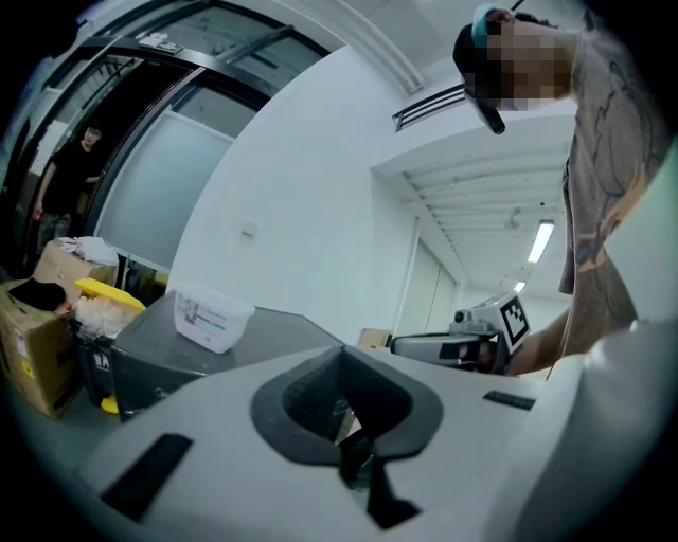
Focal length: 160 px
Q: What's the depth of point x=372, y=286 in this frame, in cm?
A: Somewhere near 171.0 cm.
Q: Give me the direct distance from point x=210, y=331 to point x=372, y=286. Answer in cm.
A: Close to 159.4 cm.
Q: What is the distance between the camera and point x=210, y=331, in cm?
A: Somewhere near 22.8 cm.
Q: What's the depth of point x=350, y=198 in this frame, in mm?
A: Close to 1407 mm.
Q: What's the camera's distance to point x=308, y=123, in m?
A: Close to 1.059 m.
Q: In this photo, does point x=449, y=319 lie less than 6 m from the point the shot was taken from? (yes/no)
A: Yes
